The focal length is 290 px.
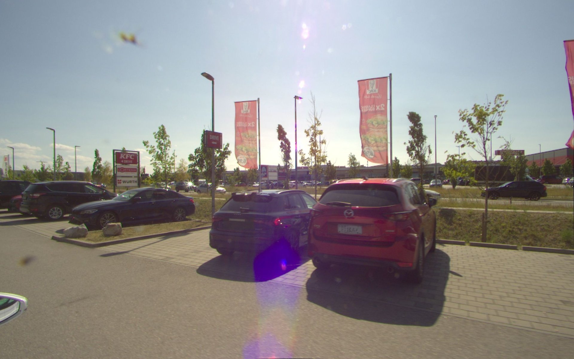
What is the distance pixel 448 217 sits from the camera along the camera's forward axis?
14.5 metres

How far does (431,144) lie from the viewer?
785 inches

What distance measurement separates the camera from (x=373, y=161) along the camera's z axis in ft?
45.6

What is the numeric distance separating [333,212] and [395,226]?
91 cm

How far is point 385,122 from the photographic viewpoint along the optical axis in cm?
1390

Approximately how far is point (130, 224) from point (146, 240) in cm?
403

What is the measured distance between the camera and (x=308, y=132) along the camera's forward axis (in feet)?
46.0

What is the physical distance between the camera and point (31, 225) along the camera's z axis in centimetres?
1115

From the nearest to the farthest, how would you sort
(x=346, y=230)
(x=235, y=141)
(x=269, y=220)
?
(x=346, y=230) < (x=269, y=220) < (x=235, y=141)

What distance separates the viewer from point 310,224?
4879 mm

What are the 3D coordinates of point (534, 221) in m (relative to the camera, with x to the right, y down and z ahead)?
(10.83, 1.53, 12.84)

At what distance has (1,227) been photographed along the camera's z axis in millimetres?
10549

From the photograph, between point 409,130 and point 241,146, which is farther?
point 409,130

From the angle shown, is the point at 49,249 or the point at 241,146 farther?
the point at 241,146

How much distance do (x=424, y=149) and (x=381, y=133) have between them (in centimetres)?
799

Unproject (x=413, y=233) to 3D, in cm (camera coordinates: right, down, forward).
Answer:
(179, 66, 418)

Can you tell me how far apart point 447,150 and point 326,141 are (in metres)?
5.50

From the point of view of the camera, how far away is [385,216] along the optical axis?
4186mm

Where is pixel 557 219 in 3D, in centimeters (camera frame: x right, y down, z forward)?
(1164, 141, 1264)

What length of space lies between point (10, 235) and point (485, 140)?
16.3m

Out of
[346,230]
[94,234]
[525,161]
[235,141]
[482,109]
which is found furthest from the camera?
[525,161]

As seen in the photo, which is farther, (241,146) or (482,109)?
(241,146)

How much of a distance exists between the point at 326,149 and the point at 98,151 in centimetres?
5216
